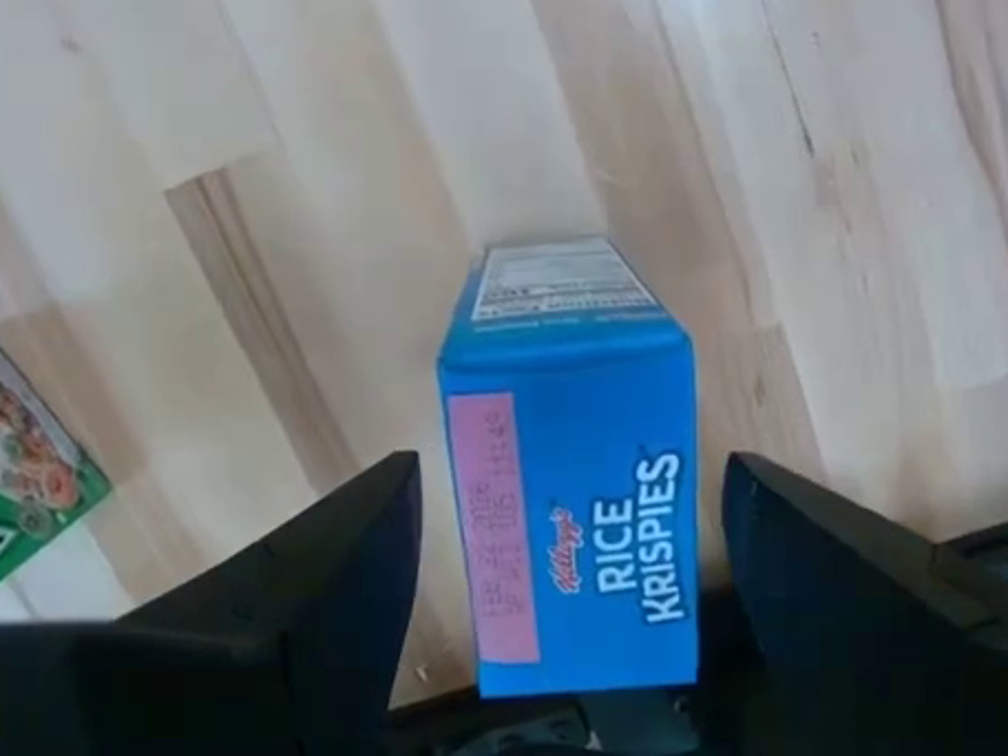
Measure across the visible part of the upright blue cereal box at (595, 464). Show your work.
Physical size ≈ 4.2 cm
Endpoints: (453, 477), (697, 456)
Apparent size = √((697 - 453)² + (477 - 456)²) = 245 px
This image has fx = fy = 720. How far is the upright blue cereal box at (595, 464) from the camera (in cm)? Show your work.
Distance from the camera = focal length · physical size / apparent size = 720 · 4.2 / 245 = 12.3 cm
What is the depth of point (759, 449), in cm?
25.4
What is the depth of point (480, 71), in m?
0.22
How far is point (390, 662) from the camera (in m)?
0.09
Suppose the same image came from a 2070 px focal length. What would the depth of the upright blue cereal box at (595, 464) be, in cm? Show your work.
Distance from the camera = focal length · physical size / apparent size = 2070 · 4.2 / 245 = 35.5 cm
